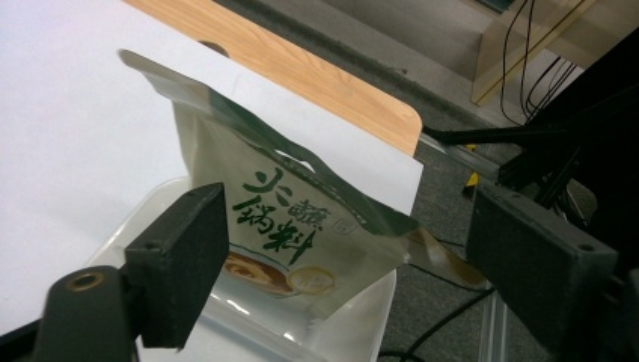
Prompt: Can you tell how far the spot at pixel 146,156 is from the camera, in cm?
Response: ~25.7 centimeters

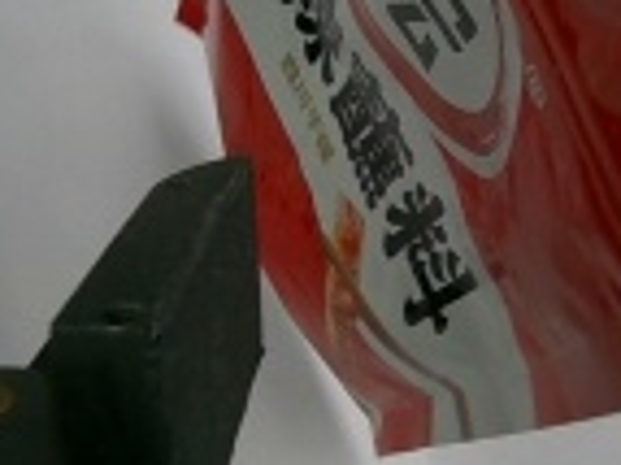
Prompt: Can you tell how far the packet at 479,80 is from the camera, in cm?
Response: ~10.3 centimeters

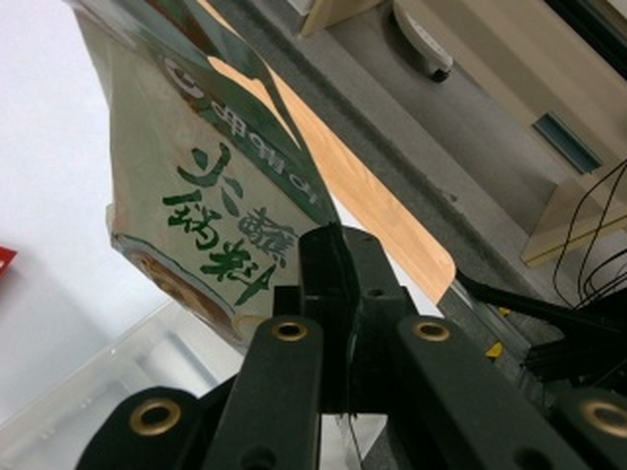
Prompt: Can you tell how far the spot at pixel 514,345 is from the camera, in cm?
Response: ~132.4 centimeters

